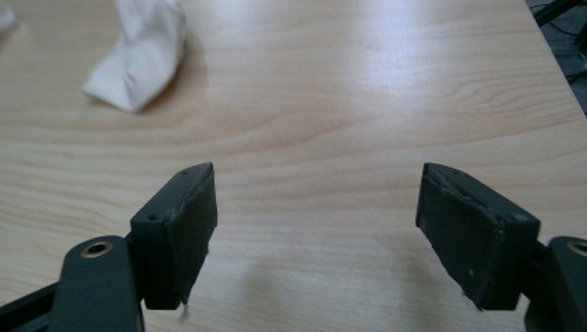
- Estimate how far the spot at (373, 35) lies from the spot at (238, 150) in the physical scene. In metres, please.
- Approximately 0.123 metres.
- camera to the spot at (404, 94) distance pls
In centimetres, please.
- Approximately 16.4 centimetres.
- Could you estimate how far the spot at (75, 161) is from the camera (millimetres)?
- Approximately 173 millimetres.
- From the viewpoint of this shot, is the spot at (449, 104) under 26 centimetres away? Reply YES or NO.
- YES.
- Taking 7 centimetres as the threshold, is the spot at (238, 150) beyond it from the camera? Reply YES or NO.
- YES.
